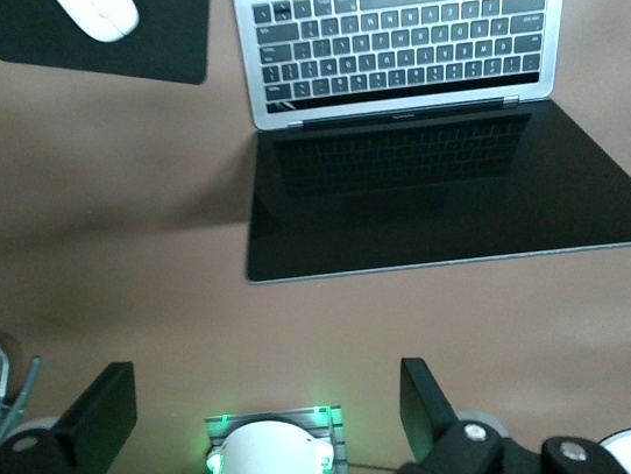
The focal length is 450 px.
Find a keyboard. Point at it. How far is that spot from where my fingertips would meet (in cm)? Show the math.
Where the fingertips would meet: at (269, 370), depth: about 16.4 cm
Keyboard: at (455, 34), depth: about 43.1 cm
Ahead = object depth - fingertip depth = 43.1 - 16.4 = 26.7 cm
Right of the fingertips: about 16.2 cm
Down from the fingertips: about -22.1 cm
Distance = sqrt(ahead^2 + right^2 + down^2) = sqrt(26.7^2 + 16.2^2 + (-22.1)^2) = 38.3 cm
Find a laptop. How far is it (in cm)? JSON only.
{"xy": [399, 34], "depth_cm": 43.1}
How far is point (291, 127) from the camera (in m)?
0.470
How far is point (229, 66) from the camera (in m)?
0.448
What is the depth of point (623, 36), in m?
0.435
